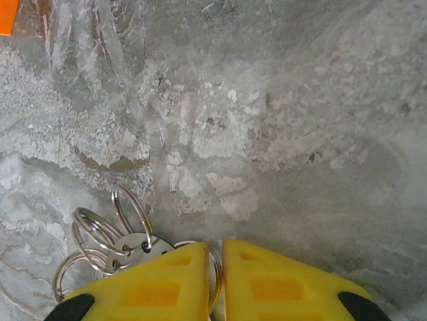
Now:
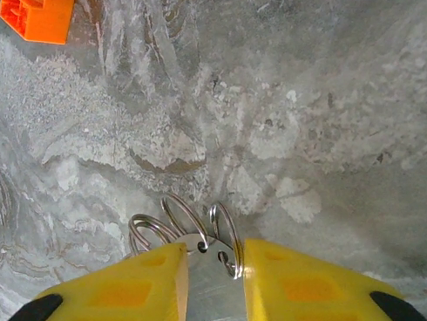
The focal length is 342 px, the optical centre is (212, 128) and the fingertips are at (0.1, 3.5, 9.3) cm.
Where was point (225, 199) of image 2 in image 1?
[167, 198]
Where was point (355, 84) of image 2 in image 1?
[290, 85]
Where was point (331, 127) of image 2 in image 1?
[268, 127]
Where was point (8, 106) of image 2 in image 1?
out of view
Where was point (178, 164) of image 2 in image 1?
[122, 162]
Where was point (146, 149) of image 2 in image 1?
[91, 147]
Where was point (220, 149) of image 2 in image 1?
[163, 147]
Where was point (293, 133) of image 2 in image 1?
[233, 133]
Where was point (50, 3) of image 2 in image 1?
out of view
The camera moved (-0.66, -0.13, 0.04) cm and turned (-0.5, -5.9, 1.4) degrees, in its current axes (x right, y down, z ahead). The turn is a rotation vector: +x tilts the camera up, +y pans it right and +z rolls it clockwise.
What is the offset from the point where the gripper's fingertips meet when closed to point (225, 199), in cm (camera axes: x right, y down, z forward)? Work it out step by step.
Match in image 1: (167, 198)
Lens distortion: small
Without the rotation = (167, 198) rotated by (0.5, 5.9, -1.4) degrees = (204, 195)
Shift in x = 204 − 225 = -21 px
Pixels from centre = 204 − 212 = -8 px
Depth = (focal length × move right − pixels from centre × move ahead) / shift = (342 × (-0.66) − (-8) × 0.04) / (-21) = (-225.72 − (-0.32)) / (-21) = -225.4 / (-21) = 10.7 cm
Right of the camera = (x − centre x) × depth / focal length = (225 − 212) × 10.7 / 342 = 0.4 cm
Down from the camera = (y − centre y) × depth / focal length = (199 − 128) × 10.7 / 342 = 2.2 cm
Offset = (right, down, depth) − fingertips = (0.4, 2.2, 10.7) − (0.1, 3.5, 9.3) = (0.3, -1.3, 1.4) cm
Is that point where the fingertips would close? no
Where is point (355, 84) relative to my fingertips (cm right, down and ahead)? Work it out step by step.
Match in image 1: (290, 85)
Lens distortion: small
Without the rotation = (290, 85) rotated by (0.5, 5.9, -1.4) degrees = (327, 78)
Shift in x = 327 − 355 = -28 px
Pixels from centre = 327 − 212 = 115 px
Depth = (focal length × move right − pixels from centre × move ahead) / shift = (342 × (-0.66) − 115 × 0.04) / (-28) = (-225.72 − 4.6) / (-28) = -230.32 / (-28) = 8.2 cm
Right of the camera = (x − centre x) × depth / focal length = (355 − 212) × 8.2 / 342 = 3.4 cm
Down from the camera = (y − centre y) × depth / focal length = (84 − 128) × 8.2 / 342 = -1.1 cm
Offset = (right, down, depth) − fingertips = (3.4, -1.1, 8.2) − (0.1, 3.5, 9.3) = (3.3, -4.6, -1.1) cm
Is that point where the fingertips would close? no
